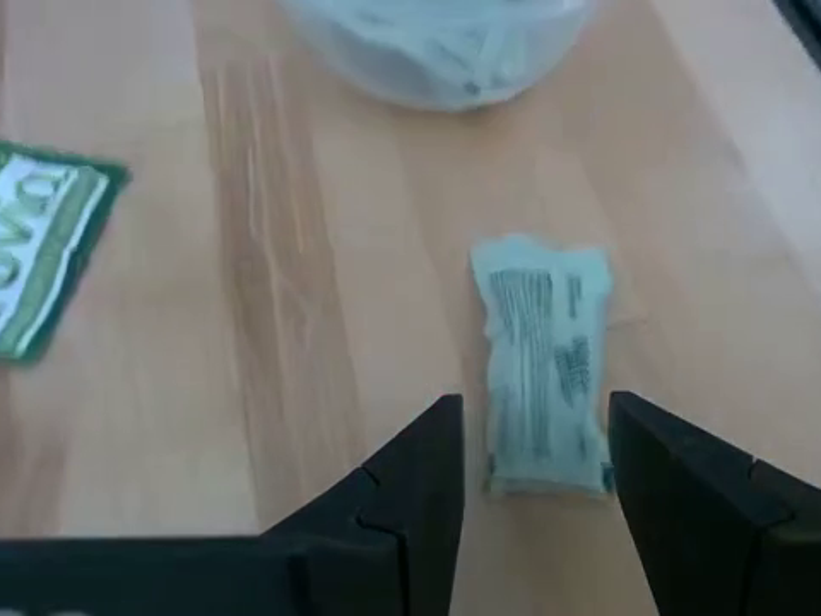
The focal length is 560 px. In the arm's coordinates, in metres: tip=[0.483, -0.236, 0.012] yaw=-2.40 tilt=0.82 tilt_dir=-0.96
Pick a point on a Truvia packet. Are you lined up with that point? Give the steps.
Truvia packet: at (16, 257)
Spot straight below the gripper: (527, 418)
Gap right in the picture ≈ -0.112 m
Gap up in the picture ≈ 0.033 m
Picture right, in the arm's axes = (cos(yaw), sin(yaw)) = (cos(-2.40), sin(-2.40)) = (-0.737, -0.675)
Picture up, in the arm's axes = (-sin(yaw), cos(yaw)) = (0.675, -0.737)
Move = gap right × picture right + gap up × picture up = -0.112 × (-0.737, -0.675) + 0.033 × (0.675, -0.737) = (0.105, 0.051) m
Target = tip + move = (0.483, -0.236) + (0.105, 0.051) = (0.588, -0.185) m
Distance to move = √(0.105² + 0.051²) = 0.117 m
Lined up (within 0.02 m)? 0.117 ≥ 0.02, so no
